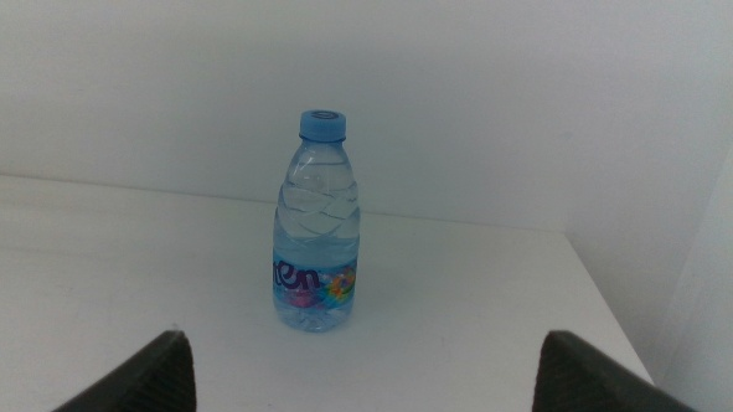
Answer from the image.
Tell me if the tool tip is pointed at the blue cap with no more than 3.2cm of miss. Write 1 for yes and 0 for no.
1
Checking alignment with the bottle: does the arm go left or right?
Pretty sure it's left.
